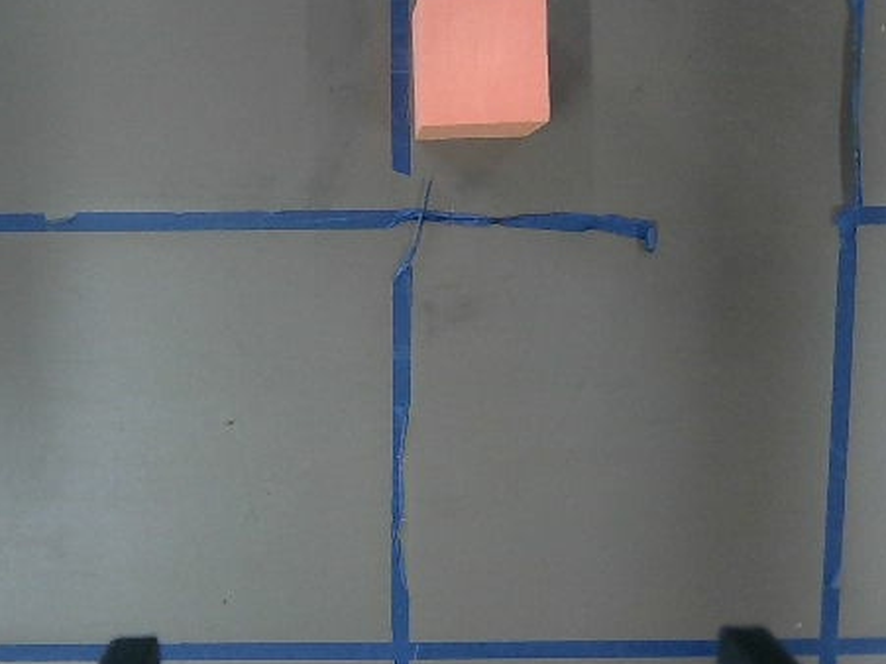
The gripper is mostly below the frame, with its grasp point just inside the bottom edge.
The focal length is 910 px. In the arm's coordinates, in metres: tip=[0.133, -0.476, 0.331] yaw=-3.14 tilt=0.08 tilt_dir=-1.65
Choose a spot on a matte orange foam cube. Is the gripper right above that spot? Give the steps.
Matte orange foam cube: pixel (482, 38)
Going straight down, the gripper lands at: (390, 416)
Gap right in the picture: about 0.044 m
Gap up in the picture: about 0.181 m
Picture right, in the arm's axes = (cos(yaw), sin(yaw)) = (cos(-3.14), sin(-3.14)) = (-1.000, -0.002)
Picture up, in the arm's axes = (-sin(yaw), cos(yaw)) = (0.002, -1.000)
Move = gap right * picture right + gap up * picture up = 0.044 * (-1.000, -0.002) + 0.181 * (0.002, -1.000) = (-0.044, -0.181) m
Target = tip + move = (0.133, -0.476) + (-0.044, -0.181) = (0.089, -0.657) m
Length of the move = sqrt((-0.044)^2 + (-0.181)^2) = 0.186 m
Lined up (within 0.02 m)? 0.186 >= 0.02, so no
